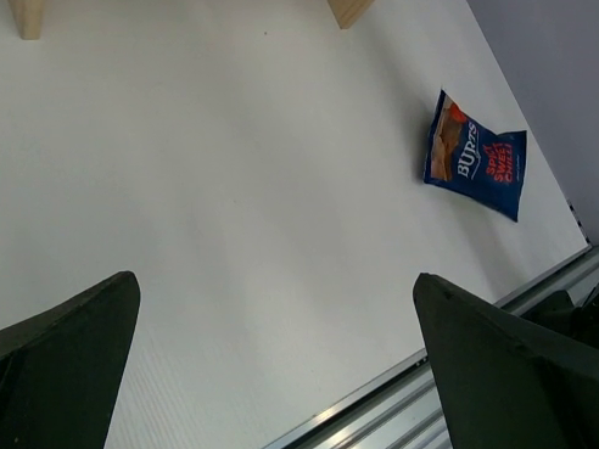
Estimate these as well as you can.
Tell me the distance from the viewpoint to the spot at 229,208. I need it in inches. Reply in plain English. Seen from the camera, the spot at 229,208 lies at a depth of 18.0 inches.
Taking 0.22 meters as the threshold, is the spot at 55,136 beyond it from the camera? yes
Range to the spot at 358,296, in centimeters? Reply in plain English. Measured from the camera, the spot at 358,296 is 50.5 centimeters away.
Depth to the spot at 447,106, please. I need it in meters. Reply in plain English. The spot at 447,106 appears at a camera distance of 0.629 meters.
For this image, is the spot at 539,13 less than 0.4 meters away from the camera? no
